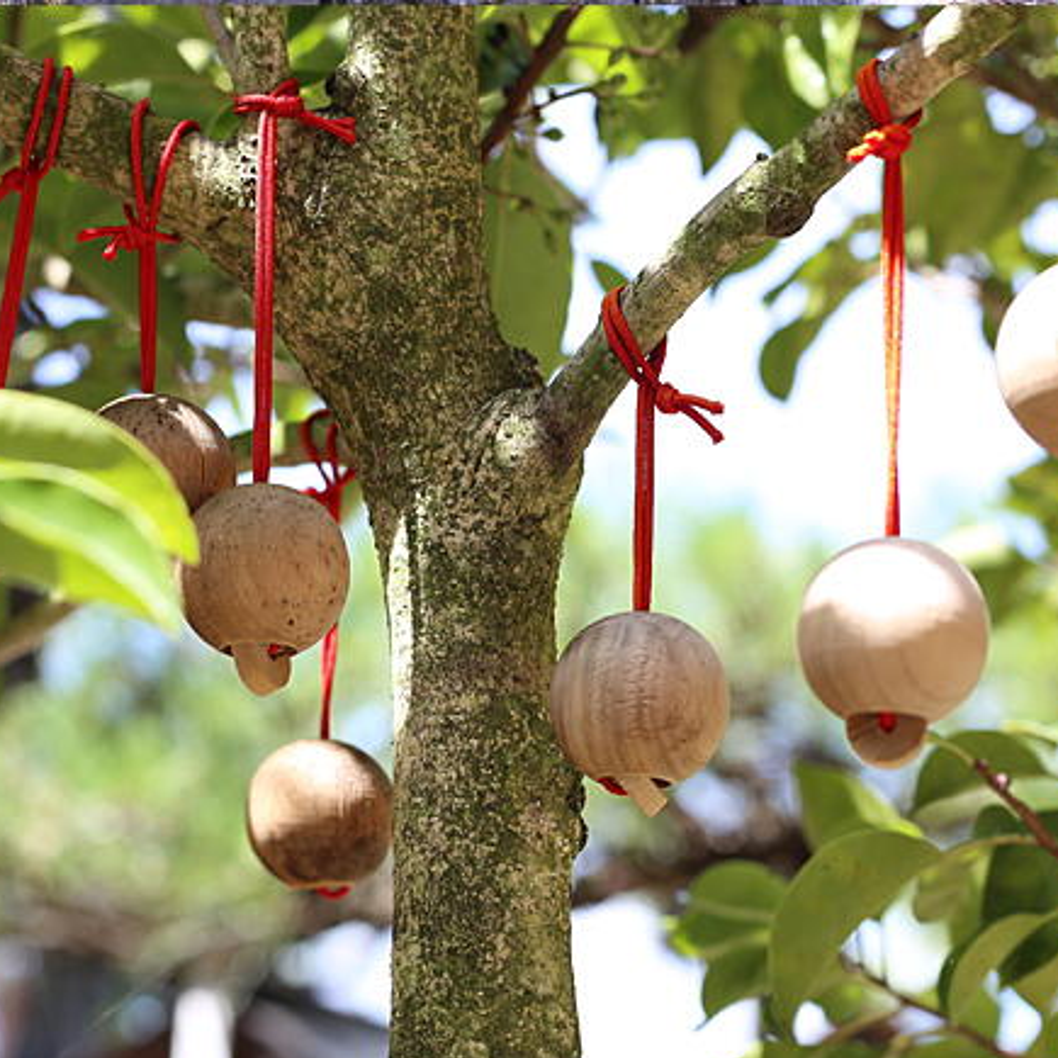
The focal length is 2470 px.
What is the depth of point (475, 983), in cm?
59.1
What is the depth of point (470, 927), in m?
0.595
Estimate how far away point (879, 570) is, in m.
0.561
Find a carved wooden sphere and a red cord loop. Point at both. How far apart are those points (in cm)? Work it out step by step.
Carved wooden sphere: pixel (893, 643), depth ≈ 55.2 cm
Red cord loop: pixel (888, 261), depth ≈ 58.8 cm
Offset across the image ≈ 9.0 cm
Depth offset = 58.8 - 55.2 = 3.6 cm
Distance = √(offset across the image² + depth offset²) = √(9.0² + 3.6²) = 9.7 cm
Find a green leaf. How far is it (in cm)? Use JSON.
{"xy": [25, 453], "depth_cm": 47.8}
